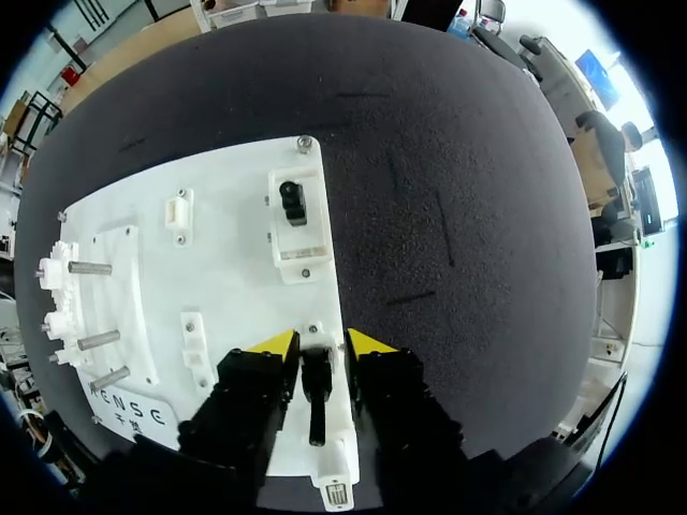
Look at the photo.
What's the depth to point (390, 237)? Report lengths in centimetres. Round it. 14 cm
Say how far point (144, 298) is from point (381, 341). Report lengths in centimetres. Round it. 17 cm
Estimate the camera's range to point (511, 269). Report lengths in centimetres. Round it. 15 cm
